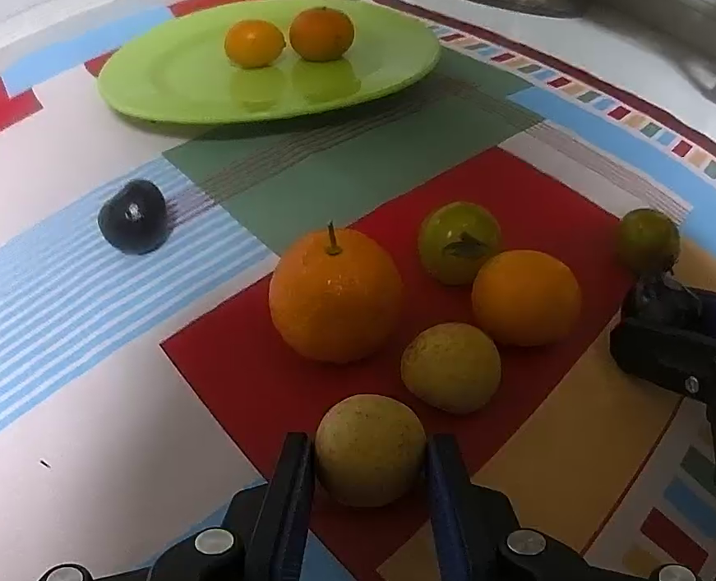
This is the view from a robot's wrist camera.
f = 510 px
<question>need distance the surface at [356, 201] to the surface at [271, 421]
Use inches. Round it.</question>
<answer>4 inches</answer>
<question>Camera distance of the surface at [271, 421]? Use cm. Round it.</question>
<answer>Looks like 14 centimeters.</answer>
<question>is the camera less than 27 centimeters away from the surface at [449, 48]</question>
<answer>no</answer>
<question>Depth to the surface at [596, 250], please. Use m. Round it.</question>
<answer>I'd say 0.20 meters.</answer>
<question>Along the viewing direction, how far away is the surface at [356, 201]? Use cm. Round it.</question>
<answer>About 21 centimeters from the camera.</answer>
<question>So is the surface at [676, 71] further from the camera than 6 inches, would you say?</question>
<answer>yes</answer>
